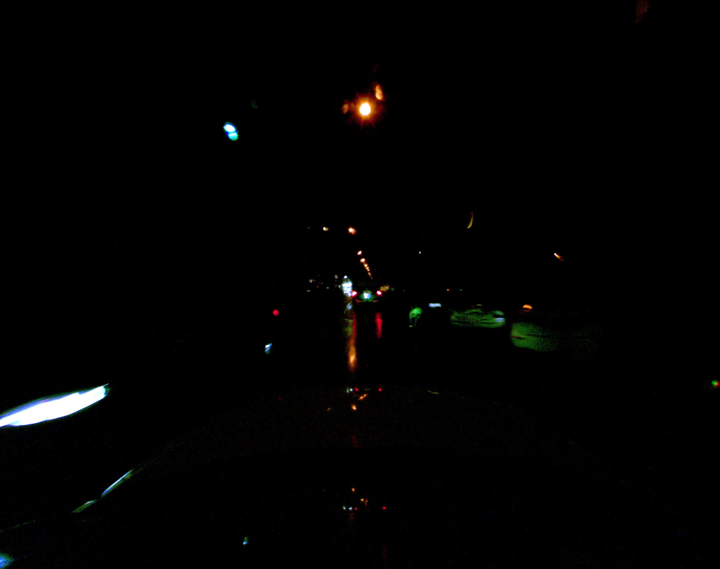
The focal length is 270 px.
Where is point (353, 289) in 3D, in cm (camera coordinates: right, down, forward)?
(-73, 40, 1727)

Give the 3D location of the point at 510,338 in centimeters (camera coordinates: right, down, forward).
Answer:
(250, 95, 464)

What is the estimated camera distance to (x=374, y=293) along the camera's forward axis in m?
17.2

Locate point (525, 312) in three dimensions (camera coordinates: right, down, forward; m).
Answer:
(2.68, 0.49, 4.51)

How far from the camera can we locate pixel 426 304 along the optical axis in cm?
993

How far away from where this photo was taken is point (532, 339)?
4.36 metres

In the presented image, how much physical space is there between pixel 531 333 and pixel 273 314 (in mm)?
5152

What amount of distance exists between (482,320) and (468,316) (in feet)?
1.50

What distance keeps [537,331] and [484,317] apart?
7.53 feet

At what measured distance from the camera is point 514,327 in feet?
15.3

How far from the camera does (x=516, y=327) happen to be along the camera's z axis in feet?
15.2

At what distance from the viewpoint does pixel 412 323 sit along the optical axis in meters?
8.93

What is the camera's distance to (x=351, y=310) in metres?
15.0

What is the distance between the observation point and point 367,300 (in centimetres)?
1717

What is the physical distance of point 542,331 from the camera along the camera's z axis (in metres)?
4.29
